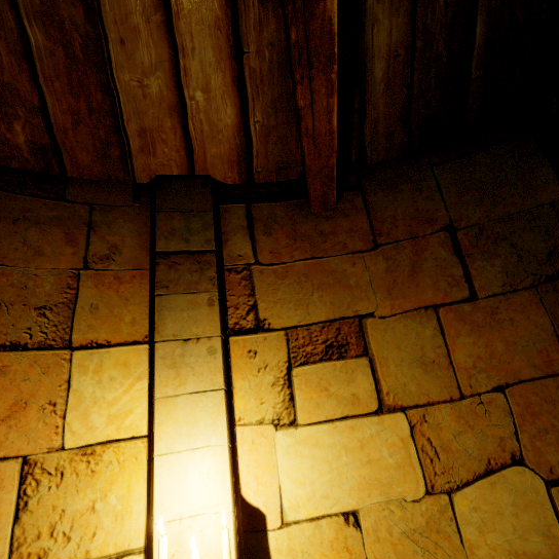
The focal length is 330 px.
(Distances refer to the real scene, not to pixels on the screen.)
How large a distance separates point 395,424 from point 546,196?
6.88 ft

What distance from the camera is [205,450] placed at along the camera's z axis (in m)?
2.13

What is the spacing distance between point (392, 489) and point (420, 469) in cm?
24

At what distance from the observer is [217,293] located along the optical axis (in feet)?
8.48

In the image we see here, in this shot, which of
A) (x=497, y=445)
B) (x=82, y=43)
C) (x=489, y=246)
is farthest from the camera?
(x=489, y=246)

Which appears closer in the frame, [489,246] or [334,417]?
[334,417]

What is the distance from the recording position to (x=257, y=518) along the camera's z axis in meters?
2.12

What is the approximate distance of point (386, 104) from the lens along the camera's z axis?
255cm

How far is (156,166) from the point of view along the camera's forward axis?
2.87 metres

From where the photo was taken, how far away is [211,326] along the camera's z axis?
97.3 inches

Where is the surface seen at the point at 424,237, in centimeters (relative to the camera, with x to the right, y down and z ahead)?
(124, -35, 275)

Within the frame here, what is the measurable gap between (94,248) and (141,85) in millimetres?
1252

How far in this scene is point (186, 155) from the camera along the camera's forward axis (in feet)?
9.17

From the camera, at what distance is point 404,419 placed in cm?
232

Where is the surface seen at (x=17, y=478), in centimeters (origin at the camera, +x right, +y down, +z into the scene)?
(-154, 118, 197)

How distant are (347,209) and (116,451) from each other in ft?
8.55

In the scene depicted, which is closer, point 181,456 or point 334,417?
point 181,456

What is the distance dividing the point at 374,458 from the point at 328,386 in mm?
576

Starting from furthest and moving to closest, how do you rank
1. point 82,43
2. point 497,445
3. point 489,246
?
point 489,246, point 497,445, point 82,43

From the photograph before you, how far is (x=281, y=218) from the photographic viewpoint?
3059 millimetres

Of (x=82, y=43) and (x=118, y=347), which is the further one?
(x=118, y=347)

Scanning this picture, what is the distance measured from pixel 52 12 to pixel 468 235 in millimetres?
3026

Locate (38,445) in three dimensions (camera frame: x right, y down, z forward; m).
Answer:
(-1.48, 1.03, 2.06)
